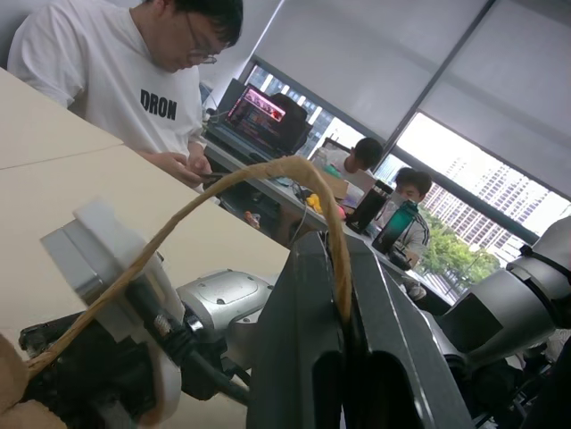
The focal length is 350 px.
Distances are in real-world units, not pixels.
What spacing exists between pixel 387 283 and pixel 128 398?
5.99 inches

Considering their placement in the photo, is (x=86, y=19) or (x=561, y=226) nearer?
(x=561, y=226)

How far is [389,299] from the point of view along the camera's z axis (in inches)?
2.57

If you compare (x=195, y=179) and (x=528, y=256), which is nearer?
(x=528, y=256)

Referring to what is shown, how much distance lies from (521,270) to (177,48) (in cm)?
93.3

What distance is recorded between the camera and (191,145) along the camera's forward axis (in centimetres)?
115.4

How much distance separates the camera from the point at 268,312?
6.7 centimetres

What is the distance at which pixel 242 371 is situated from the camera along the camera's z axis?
0.233m

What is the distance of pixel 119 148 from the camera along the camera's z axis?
672 mm

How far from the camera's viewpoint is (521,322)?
0.285 meters

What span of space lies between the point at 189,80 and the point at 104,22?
0.259 metres

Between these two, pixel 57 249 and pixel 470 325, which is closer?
pixel 57 249

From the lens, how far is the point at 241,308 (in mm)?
245

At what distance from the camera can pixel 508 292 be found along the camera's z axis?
0.295 meters

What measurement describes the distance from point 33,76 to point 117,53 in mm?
213

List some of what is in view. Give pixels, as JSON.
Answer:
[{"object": "cord handle", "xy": [211, 191]}]

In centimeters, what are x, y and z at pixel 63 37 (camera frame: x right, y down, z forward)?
(-53.6, -44.0, 85.8)

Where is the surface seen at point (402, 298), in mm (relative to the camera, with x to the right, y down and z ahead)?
(23, 16, 67)
